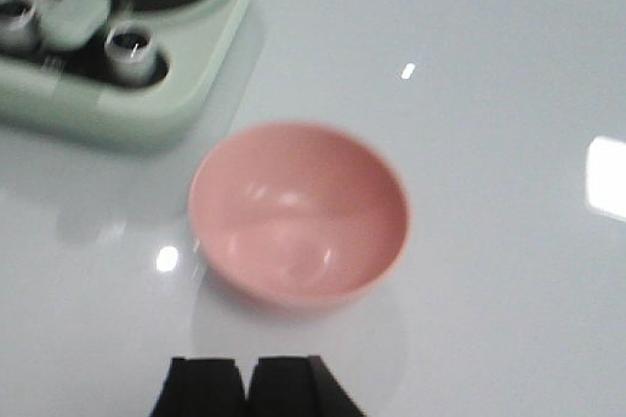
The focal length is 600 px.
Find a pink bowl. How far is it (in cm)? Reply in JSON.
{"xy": [300, 212], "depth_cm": 40.8}
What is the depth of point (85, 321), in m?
0.37
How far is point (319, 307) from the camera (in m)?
0.36
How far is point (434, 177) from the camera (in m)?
0.46
